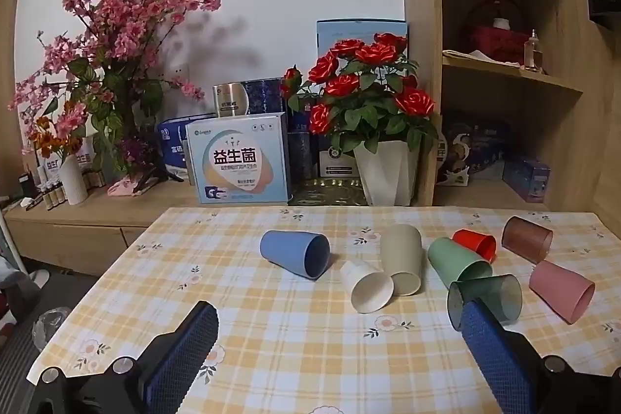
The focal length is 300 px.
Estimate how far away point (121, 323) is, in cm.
36.5
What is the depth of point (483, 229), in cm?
61.5
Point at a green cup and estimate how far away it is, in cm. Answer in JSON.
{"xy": [452, 262], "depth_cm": 42.6}
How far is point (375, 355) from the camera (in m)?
0.345
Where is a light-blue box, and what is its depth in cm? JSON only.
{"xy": [240, 155], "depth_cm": 76.3}
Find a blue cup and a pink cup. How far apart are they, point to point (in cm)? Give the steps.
Blue cup: pixel (303, 253), depth ≈ 44.9 cm
Pink cup: pixel (561, 288), depth ≈ 35.2 cm
Gap in the image plane ≈ 39.2 cm
Depth gap = 44.9 − 35.2 = 9.7 cm
Total distance = √(gap in the image plane² + depth gap²) = √(39.2² + 9.7²) = 40.4 cm
